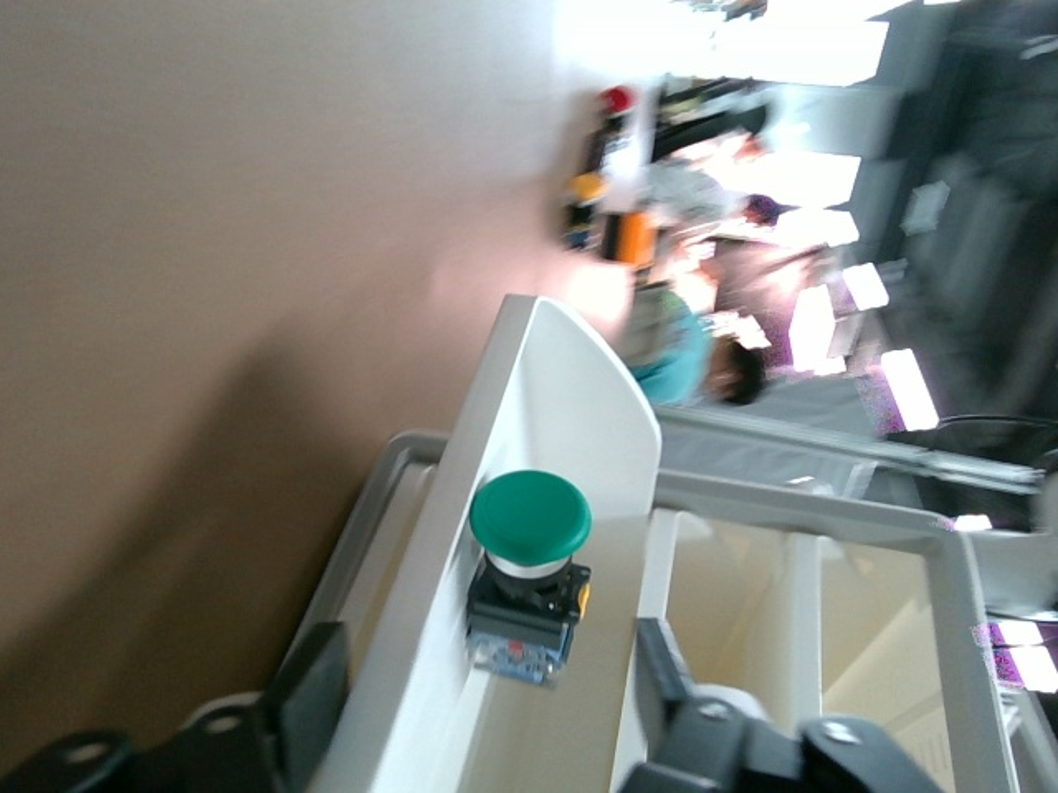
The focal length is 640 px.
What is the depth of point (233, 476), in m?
0.225
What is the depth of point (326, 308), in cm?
26.6
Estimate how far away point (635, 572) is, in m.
0.292
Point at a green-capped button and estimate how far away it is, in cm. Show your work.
Position in the image: (531, 519)
Edge pixels: (470, 518), (590, 518)
Apparent span = 590 - 470 = 120 px
Physical span ≈ 3.2 cm
Depth = focal length * physical span / apparent span = 640 * 3.2 / 120 = 17.1 cm
